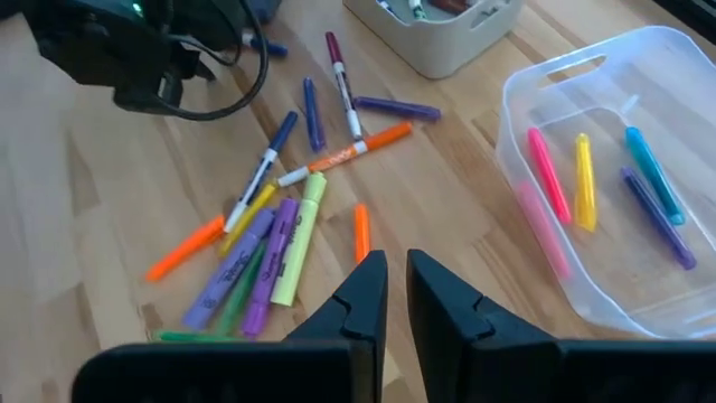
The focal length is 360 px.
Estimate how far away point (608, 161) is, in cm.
31.6
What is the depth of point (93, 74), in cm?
26.9
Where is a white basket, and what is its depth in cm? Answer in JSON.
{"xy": [436, 44], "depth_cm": 31.6}
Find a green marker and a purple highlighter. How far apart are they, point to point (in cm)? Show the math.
Green marker: pixel (292, 266), depth ≈ 30.8 cm
Purple highlighter: pixel (232, 266), depth ≈ 31.6 cm
Gap in the image plane ≈ 5.4 cm
Depth gap = 31.6 - 30.8 = 0.8 cm
Total distance = √(gap in the image plane² + depth gap²) = √(5.4² + 0.8²) = 5.5 cm
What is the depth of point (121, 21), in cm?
24.3
